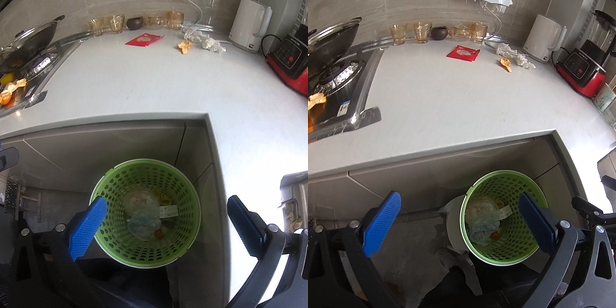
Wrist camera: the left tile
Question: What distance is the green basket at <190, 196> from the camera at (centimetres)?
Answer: 34.0 cm

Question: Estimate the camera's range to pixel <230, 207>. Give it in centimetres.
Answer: 9.3 cm

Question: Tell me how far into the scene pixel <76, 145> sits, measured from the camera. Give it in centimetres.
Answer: 34.4 cm

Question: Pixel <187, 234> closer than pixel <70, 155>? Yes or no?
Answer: yes

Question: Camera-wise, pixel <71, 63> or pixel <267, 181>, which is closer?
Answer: pixel <267, 181>

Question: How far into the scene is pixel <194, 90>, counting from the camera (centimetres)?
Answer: 26.2 cm

